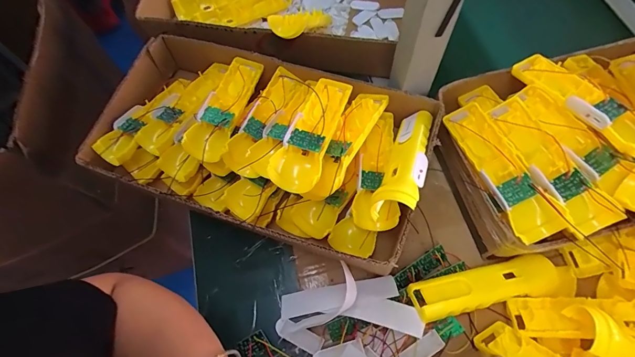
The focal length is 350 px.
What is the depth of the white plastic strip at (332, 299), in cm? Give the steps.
Edge pixels: (280, 307), (396, 285)
True span ≈ 13.6 cm
Apparent span = √((396 - 280)² + (307 - 285)²) = 118 px
Depth = focal length × true span / apparent span = 350 × 13.6 / 118 = 40.3 cm
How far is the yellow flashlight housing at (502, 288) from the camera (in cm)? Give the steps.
Edge pixels: (411, 300), (573, 271)
True span ≈ 18.3 cm
Apparent span = √((573 - 411)² + (300 - 271)²) = 165 px
Depth = focal length × true span / apparent span = 350 × 18.3 / 165 = 38.8 cm
